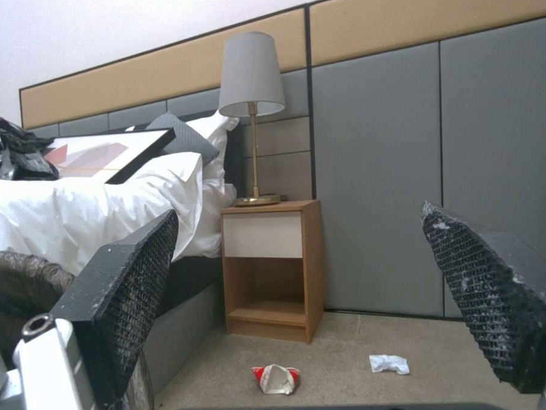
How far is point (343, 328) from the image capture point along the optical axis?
1208 mm

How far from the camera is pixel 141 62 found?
1741 millimetres

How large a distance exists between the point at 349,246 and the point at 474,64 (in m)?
0.726

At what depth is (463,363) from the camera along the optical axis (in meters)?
0.933

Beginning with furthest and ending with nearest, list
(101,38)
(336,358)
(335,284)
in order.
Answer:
(101,38), (335,284), (336,358)

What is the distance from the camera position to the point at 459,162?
1.167 m

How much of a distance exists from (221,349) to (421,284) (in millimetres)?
835

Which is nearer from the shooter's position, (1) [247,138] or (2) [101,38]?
(1) [247,138]

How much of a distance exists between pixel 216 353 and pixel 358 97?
3.208ft

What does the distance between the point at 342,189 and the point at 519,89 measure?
2.314 feet

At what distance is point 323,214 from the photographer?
1362 mm

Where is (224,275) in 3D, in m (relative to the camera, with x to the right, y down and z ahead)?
(-0.206, 0.227, 1.265)

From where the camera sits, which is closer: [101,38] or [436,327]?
[436,327]

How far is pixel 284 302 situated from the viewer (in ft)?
4.456

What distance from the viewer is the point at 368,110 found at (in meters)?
1.257

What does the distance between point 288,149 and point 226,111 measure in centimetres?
32.2

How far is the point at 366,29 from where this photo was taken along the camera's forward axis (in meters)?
1.273

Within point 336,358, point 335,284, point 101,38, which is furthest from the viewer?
point 101,38

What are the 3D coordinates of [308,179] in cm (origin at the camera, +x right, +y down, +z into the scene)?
(16.6, -8.9, 138.4)

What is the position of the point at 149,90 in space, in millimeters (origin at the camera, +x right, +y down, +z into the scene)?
(-723, -504, 1738)

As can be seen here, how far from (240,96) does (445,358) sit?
1.070m

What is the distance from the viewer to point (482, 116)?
1132 millimetres
